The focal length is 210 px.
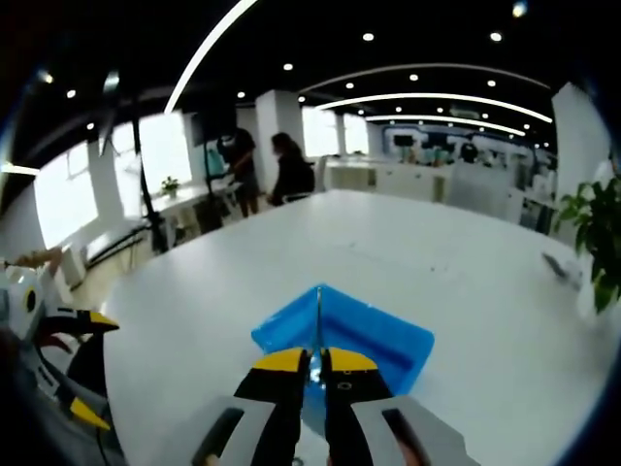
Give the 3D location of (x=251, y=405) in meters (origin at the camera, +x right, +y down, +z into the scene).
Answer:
(-0.020, 0.051, 0.050)

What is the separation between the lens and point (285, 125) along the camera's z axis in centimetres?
332.9

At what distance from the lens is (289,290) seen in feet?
1.189

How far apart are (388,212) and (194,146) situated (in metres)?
1.797

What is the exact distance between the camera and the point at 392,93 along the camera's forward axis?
10.880 feet

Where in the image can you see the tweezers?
[319, 311]

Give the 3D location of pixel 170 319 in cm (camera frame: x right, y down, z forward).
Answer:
(-26.3, 13.3, 29.5)

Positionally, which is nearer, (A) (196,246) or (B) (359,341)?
(B) (359,341)

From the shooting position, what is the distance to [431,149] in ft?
12.856

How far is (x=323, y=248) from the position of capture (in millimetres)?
501

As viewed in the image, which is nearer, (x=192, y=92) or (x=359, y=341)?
(x=359, y=341)

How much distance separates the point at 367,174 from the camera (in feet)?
10.249

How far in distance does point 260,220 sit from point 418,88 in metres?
4.417

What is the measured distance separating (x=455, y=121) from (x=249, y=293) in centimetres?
543.2

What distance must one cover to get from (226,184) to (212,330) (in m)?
2.134

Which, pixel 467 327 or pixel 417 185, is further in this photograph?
pixel 417 185

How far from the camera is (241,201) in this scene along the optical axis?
2451mm

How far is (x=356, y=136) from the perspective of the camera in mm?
5127
